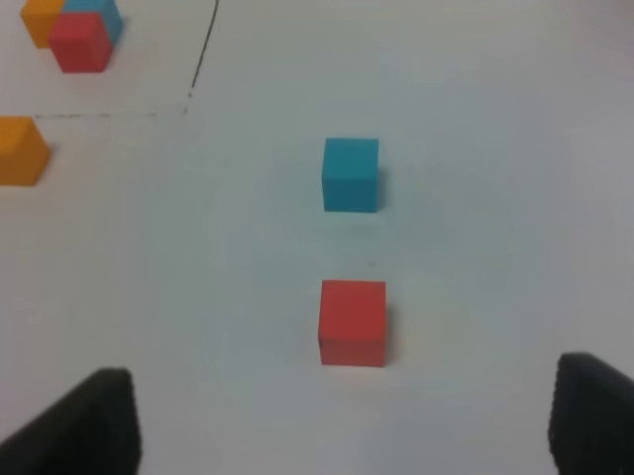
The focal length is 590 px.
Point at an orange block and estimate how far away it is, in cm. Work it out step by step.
Location: (25, 152)
Edge pixels: (25, 117), (25, 185)
Size in pixels = 185 - 117 = 68 px
Physical size: about 5.4 cm
Distance from the camera = focal length * physical size / size in pixels = 590 * 5.4 / 68 = 46.9 cm
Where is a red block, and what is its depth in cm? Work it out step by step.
Location: (353, 314)
Edge pixels: (351, 365), (354, 281)
Size in pixels = sqrt((354 - 351)^2 + (365 - 281)^2) = 84 px
Physical size: about 5.3 cm
Distance from the camera = focal length * physical size / size in pixels = 590 * 5.3 / 84 = 37.2 cm
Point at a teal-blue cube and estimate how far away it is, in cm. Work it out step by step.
Location: (351, 158)
Edge pixels: (349, 211), (350, 138)
Size in pixels = sqrt((350 - 349)^2 + (211 - 138)^2) = 73 px
Physical size: about 5.4 cm
Distance from the camera = focal length * physical size / size in pixels = 590 * 5.4 / 73 = 43.6 cm
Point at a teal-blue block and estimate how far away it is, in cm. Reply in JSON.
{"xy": [115, 25], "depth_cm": 59.8}
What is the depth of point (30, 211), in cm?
47.4
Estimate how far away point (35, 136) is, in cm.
49.1
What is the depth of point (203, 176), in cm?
48.9
